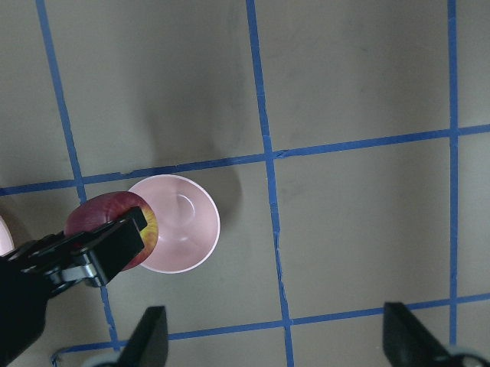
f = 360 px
The bowl at pixel (x=186, y=210): left or right of the hand? Tell me briefly.
The bowl at pixel (x=186, y=210) lies to the gripper's left.
how far do I still have to push forward to be even with the bowl at pixel (x=186, y=210)
(in centimeters) Answer in a sentence.
Counting only the direction the gripper points, the bowl at pixel (x=186, y=210) is ahead of the jaw tips by 30.0 cm.
